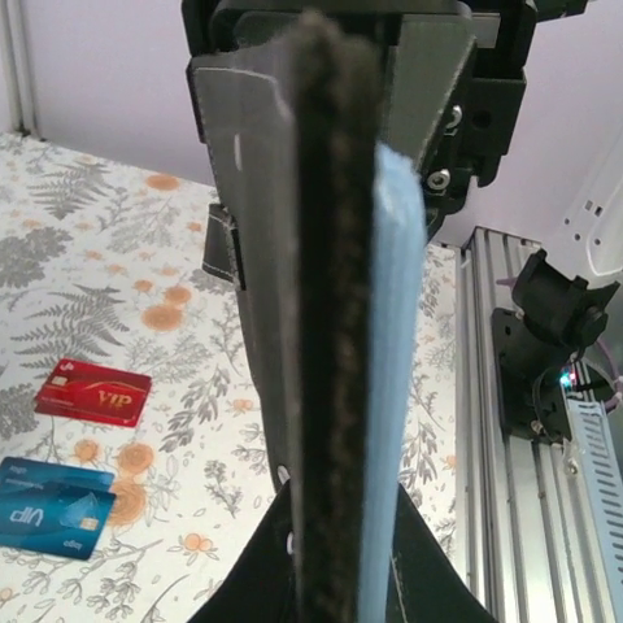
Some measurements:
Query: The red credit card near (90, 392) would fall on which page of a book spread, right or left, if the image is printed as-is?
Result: left
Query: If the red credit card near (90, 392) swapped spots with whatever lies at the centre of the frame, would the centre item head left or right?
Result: left
